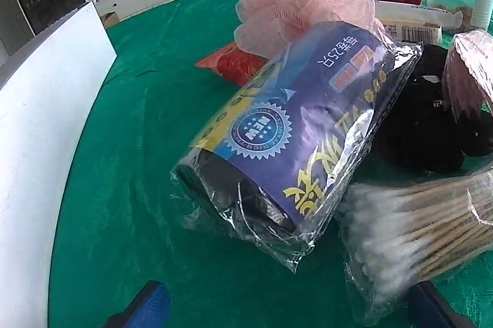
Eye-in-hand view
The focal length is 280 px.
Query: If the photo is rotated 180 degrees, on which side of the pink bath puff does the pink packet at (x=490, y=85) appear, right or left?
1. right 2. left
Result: 2
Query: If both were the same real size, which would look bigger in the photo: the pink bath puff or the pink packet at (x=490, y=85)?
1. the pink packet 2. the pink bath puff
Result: 1
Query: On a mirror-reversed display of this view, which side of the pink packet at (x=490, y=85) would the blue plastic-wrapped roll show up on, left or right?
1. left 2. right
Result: 2
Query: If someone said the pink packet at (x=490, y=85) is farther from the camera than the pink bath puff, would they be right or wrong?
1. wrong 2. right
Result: 1
